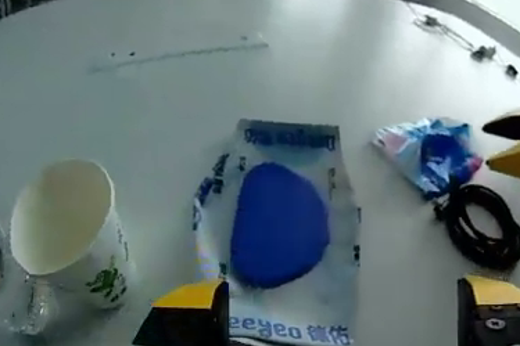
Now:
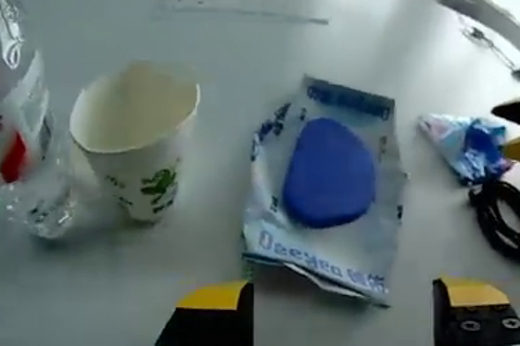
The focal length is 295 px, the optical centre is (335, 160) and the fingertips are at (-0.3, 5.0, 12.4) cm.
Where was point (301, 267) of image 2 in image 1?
[255, 338]
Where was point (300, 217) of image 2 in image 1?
[250, 281]
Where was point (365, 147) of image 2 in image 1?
[313, 186]
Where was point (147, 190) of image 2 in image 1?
[96, 289]
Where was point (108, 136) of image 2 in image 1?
[46, 253]
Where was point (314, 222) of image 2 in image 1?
[265, 282]
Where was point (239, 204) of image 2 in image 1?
[188, 278]
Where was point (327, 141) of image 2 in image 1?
[271, 190]
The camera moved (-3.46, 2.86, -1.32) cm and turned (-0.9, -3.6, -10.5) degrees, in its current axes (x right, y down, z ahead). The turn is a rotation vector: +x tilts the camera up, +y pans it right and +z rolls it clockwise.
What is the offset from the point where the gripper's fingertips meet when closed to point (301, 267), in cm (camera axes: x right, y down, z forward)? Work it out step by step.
In image 1: (255, 338)
Lens distortion: too large to triangulate
Depth by eye ≈ 15.9 cm
Right of the camera ≈ -1.9 cm
Down from the camera ≈ 6.1 cm
Offset = (right, down, depth) − fingertips = (-1.9, 6.1, 15.9) − (-0.3, 5.0, 12.4) = (-1.6, 1.1, 3.5) cm
Between the fingers? no
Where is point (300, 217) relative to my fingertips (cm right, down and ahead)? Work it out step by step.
In image 1: (250, 281)
Lens distortion: too large to triangulate
Depth by eye ≈ 19.9 cm
Right of the camera ≈ -2.4 cm
Down from the camera ≈ 4.0 cm
Offset = (right, down, depth) − fingertips = (-2.4, 4.0, 19.9) − (-0.3, 5.0, 12.4) = (-2.1, -1.0, 7.5) cm
Between the fingers? no
